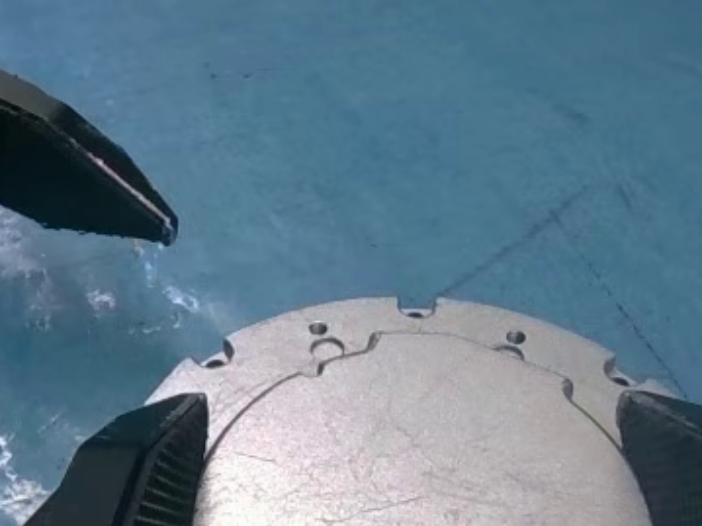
Seen from the camera, pixel [601, 306] lies at a depth of 7 in.
Looking through the camera, pixel [38, 366] is about 6 in away.
Pixel [92, 300] appears at a camera distance of 7 in.
From the lens, pixel [298, 296] is about 7 in away.
The 3D distance between pixel [552, 464] and pixel [38, 366] comes to 4 in.
